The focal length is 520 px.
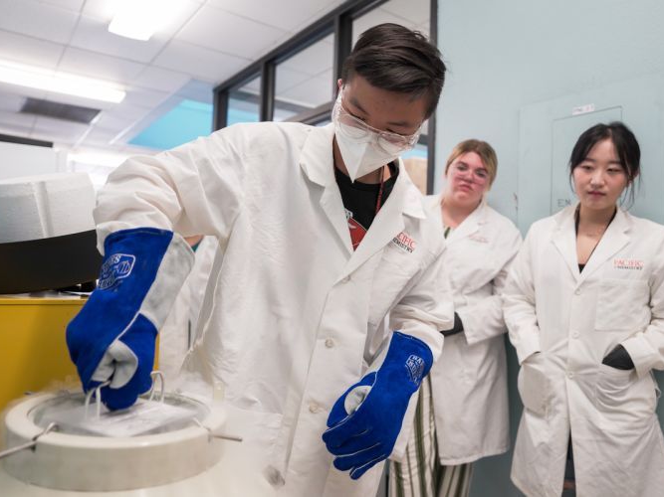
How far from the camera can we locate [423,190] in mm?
2839

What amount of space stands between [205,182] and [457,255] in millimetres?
1414

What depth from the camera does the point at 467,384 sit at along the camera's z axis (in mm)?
1987

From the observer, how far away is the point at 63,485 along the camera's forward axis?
0.45 metres

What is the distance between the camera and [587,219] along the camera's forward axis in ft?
6.01

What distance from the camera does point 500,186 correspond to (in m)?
2.28

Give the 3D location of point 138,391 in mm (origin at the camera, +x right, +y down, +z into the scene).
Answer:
(-205, 152, 549)

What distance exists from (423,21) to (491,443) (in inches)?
97.8

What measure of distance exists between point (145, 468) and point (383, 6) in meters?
3.28

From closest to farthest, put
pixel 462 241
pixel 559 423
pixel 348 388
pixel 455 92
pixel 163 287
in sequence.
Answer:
1. pixel 163 287
2. pixel 348 388
3. pixel 559 423
4. pixel 462 241
5. pixel 455 92

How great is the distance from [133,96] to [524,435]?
5.02 meters

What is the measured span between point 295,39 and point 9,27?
2.12 metres

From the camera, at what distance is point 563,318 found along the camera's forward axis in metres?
1.78

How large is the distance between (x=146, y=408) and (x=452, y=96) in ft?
7.55

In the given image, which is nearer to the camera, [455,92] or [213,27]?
[455,92]

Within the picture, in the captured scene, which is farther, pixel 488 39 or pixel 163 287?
pixel 488 39

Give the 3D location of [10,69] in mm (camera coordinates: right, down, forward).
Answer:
(-2888, -1614, 4639)

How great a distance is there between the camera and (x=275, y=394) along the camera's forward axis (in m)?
0.96

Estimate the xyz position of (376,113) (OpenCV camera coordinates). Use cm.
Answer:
(8, -25, 94)

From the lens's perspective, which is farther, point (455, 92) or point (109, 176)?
point (455, 92)

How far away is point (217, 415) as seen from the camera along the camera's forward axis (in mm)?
563

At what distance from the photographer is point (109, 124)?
21.1 ft

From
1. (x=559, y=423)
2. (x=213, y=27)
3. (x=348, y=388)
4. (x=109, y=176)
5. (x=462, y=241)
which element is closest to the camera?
(x=109, y=176)
